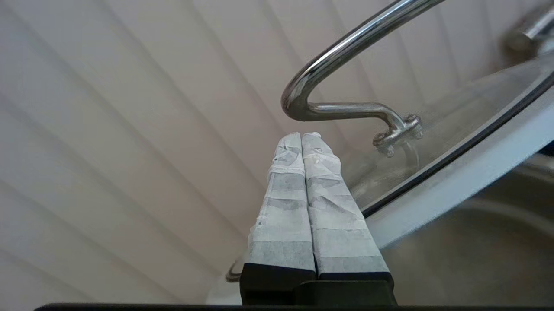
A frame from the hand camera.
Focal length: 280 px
The camera's distance to the spot at pixel <18, 178> comes out to 12.2 inches.
From the viewpoint of this photo, the spot at pixel <279, 131> is 15.4 inches away.
The spot at pixel <96, 68> and the spot at pixel <287, 46> differ in depth, and the closer of them is the spot at pixel <96, 68>.
